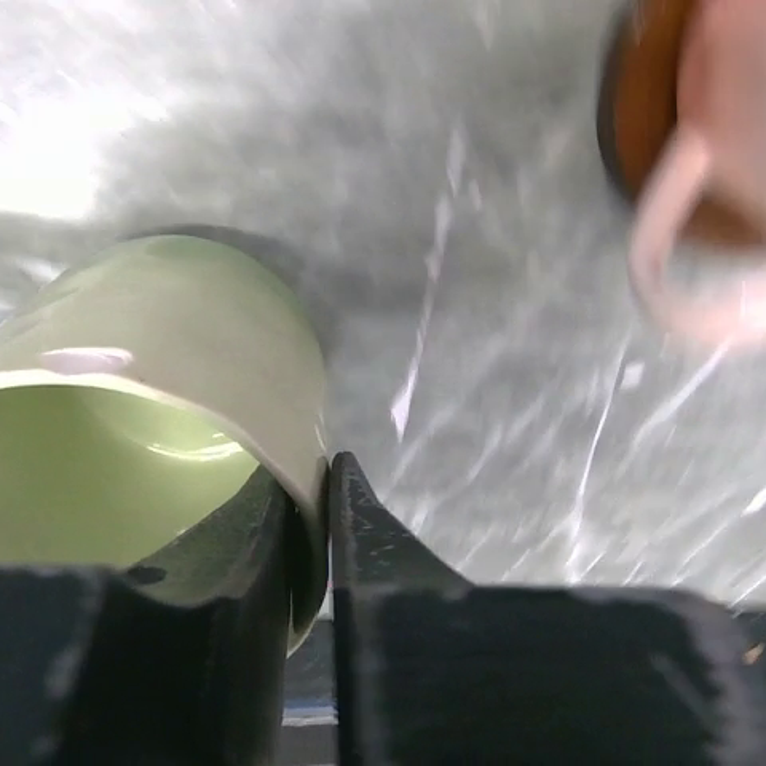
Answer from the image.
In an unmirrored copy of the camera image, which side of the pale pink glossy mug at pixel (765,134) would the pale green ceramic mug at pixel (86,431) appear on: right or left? left
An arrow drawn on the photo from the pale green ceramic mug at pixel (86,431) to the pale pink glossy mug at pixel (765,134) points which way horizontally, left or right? right
